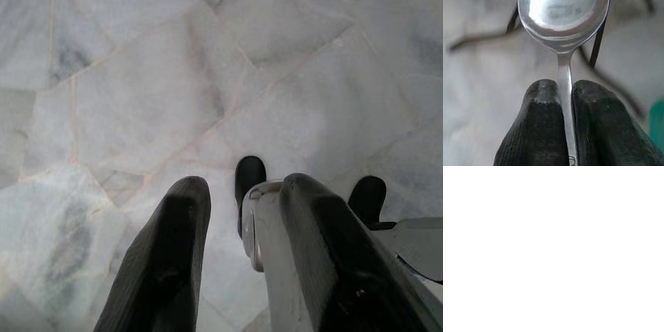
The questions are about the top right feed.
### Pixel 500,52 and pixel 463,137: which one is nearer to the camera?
Pixel 463,137.

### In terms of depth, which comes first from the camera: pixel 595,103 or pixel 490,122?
Pixel 595,103.

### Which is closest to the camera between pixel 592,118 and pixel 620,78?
Pixel 592,118.

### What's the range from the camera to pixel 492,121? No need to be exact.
Approximately 0.78 m.

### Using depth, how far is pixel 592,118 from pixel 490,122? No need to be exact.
Approximately 0.74 m.

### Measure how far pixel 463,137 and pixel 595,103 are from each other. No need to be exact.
Approximately 0.73 m.

